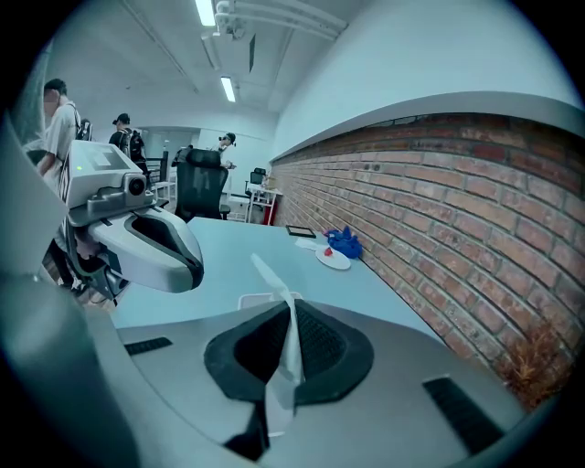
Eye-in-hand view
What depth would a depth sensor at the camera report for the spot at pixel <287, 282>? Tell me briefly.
That's 37.8 cm.
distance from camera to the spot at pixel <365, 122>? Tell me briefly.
Maybe 54.5 cm.
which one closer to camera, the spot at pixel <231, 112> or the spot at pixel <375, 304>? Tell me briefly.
The spot at pixel <375, 304> is closer.
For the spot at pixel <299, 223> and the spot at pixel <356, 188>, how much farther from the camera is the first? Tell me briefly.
The spot at pixel <299, 223> is 74.3 cm farther back.
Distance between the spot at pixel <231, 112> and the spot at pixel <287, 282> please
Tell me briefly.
Somewhere around 508.0 cm.
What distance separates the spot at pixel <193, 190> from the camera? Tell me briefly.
The depth is 115.4 cm.
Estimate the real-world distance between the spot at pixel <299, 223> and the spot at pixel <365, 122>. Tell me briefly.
The distance is about 106.6 cm.
